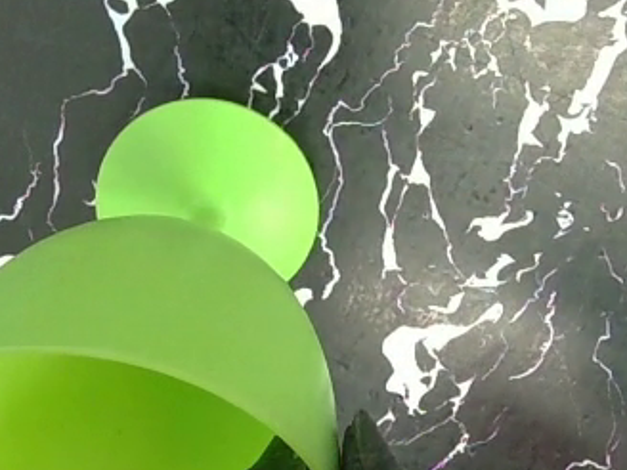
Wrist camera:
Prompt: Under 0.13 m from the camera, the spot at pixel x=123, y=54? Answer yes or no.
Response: No

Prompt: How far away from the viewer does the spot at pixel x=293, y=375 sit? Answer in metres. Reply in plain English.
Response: 0.119 m from the camera.

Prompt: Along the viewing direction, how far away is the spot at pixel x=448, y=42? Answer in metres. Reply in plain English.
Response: Close to 0.257 m.

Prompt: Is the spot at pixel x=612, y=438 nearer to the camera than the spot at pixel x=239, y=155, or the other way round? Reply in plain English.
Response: The spot at pixel x=239, y=155 is the nearer one.

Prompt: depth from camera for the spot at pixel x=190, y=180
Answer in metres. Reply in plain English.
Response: Estimated at 0.252 m.

